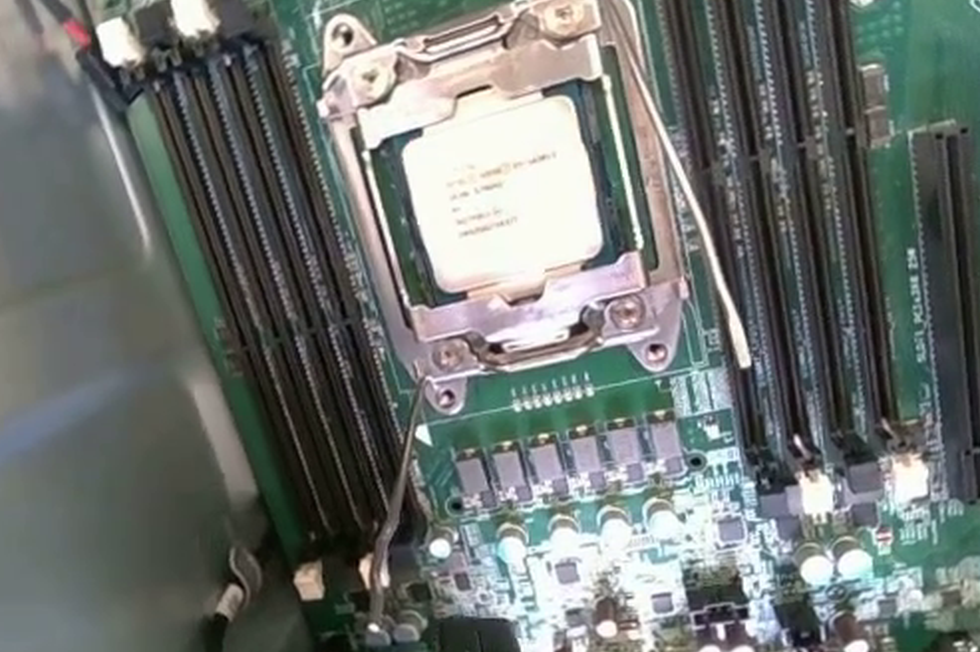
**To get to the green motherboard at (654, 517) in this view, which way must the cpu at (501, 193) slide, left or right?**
Right.

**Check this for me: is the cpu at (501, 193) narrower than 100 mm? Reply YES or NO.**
YES.

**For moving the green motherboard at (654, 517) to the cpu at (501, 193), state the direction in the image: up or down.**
Up.

